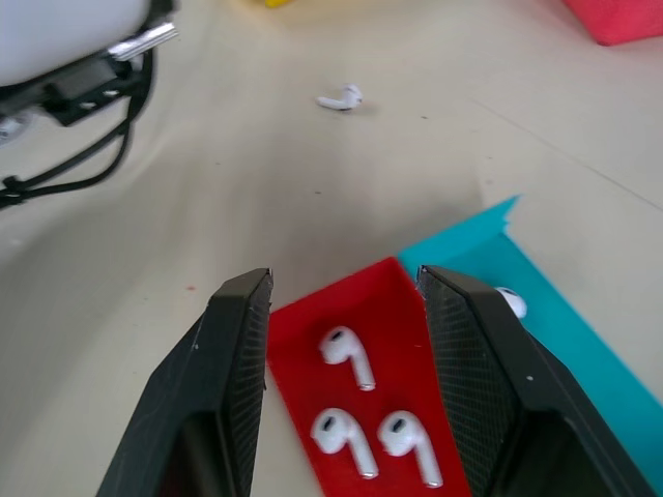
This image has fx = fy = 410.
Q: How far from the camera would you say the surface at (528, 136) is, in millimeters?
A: 273mm
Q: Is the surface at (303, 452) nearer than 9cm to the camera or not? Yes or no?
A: no
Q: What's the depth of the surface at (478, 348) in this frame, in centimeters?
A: 7cm
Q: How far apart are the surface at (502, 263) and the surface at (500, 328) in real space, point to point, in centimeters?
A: 16cm
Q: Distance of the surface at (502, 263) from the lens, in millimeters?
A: 215mm
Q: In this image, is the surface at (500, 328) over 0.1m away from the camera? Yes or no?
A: no
